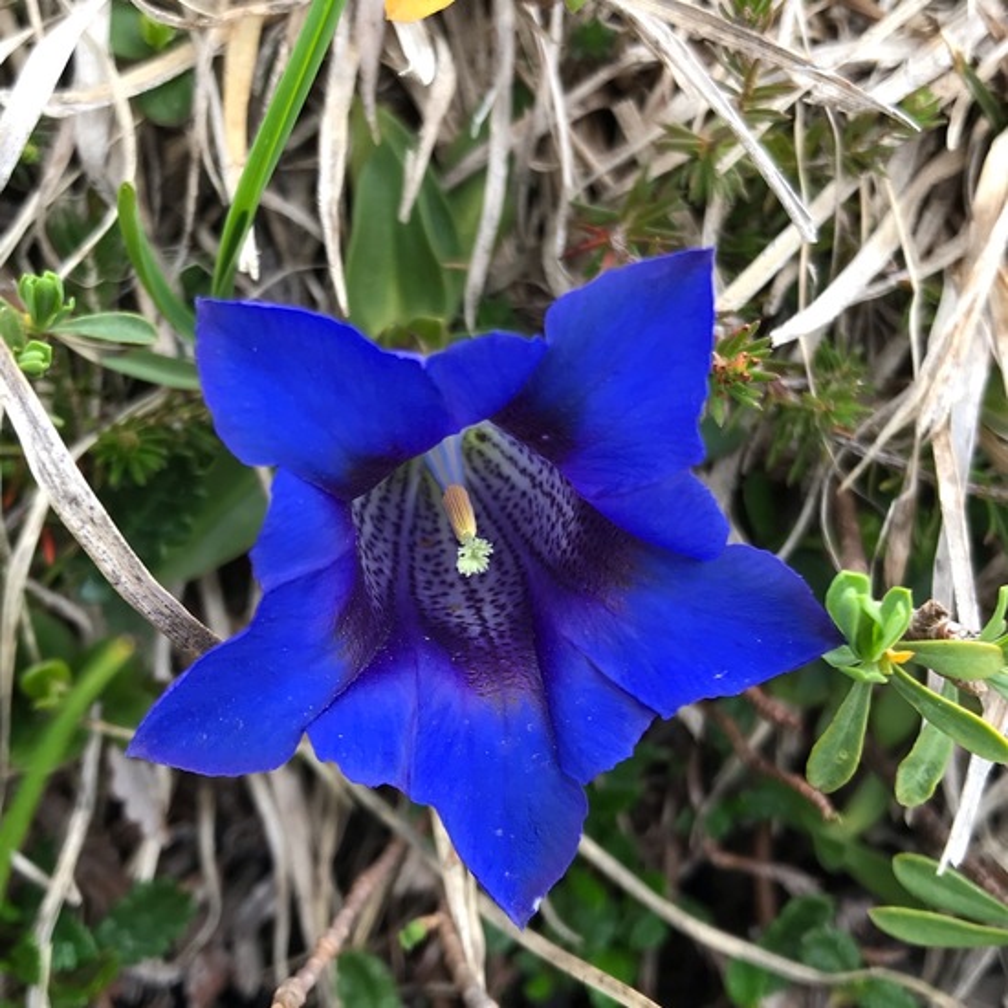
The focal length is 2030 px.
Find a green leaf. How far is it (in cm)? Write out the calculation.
Position in the image: (396, 246)
Edges: (382, 114), (409, 321)
Size in the image = sqrt((409 - 382)**2 + (321 - 114)**2) = 209 px
Real size ~ 1.7 cm
Distance = focal length * real size / size in the image = 2030 * 1.7 / 209 = 16.5 cm
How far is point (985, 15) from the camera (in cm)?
16.8
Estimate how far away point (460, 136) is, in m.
0.17
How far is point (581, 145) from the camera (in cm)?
17.1
